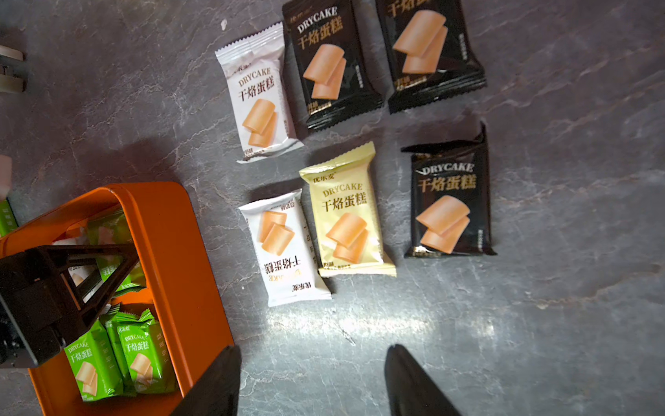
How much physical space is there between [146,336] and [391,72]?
29.8cm

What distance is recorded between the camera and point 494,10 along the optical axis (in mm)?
168

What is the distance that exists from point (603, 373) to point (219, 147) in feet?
0.989

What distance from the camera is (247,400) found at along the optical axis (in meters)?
0.241

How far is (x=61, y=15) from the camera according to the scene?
245mm

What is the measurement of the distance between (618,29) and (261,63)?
20.6cm

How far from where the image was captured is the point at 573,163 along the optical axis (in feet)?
0.552

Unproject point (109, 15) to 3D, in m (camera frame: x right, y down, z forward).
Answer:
(-0.210, -0.168, 0.232)

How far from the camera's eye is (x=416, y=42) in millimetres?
165

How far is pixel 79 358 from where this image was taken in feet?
0.795

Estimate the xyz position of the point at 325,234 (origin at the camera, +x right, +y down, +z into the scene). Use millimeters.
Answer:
(-6, 18, 191)

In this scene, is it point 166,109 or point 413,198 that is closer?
point 413,198

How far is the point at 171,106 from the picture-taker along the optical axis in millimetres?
227

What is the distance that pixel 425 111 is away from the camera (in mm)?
183

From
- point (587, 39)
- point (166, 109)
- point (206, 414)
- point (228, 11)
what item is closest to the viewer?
point (206, 414)

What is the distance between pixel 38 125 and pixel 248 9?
0.918 ft

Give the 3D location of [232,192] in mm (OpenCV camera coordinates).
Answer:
(-87, -12, 222)

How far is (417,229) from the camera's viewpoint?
17.5 cm

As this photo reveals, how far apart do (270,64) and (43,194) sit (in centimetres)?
31.7

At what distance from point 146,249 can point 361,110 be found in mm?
179

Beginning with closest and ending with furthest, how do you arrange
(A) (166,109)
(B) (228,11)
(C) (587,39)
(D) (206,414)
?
1. (D) (206,414)
2. (C) (587,39)
3. (B) (228,11)
4. (A) (166,109)

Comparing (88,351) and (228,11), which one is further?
(88,351)

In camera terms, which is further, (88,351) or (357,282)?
(88,351)
